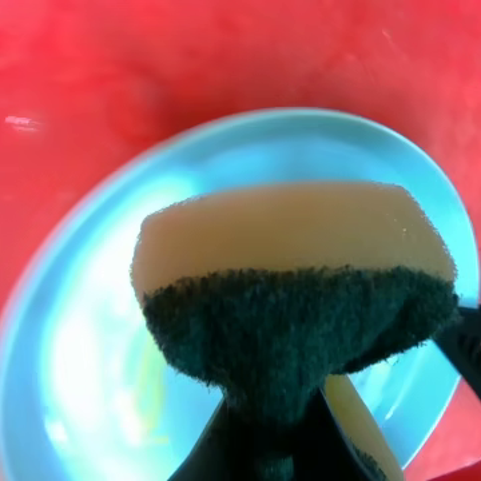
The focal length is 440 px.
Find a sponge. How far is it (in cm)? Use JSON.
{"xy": [294, 274], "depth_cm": 6.0}
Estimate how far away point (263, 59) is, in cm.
15.0
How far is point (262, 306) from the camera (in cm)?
6.0
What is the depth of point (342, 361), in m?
0.068
